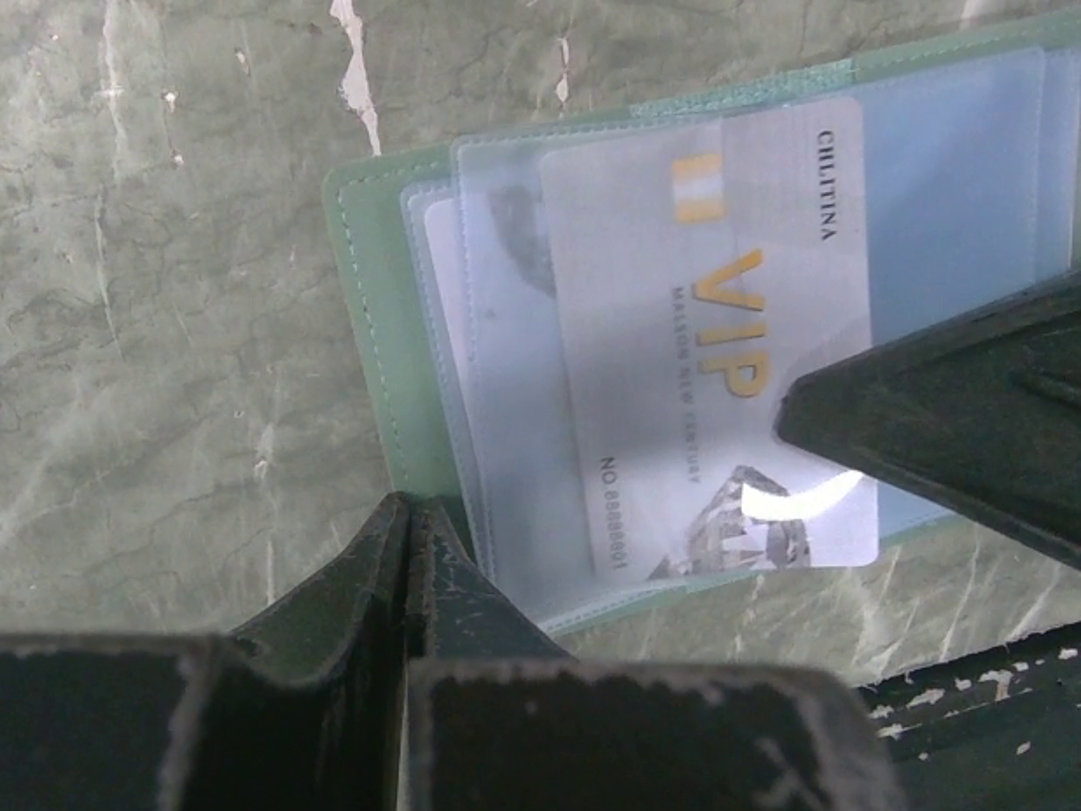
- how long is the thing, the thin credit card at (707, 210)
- 8.7 centimetres
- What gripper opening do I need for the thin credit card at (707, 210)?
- 5.9 centimetres
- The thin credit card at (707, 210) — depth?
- 13.5 centimetres
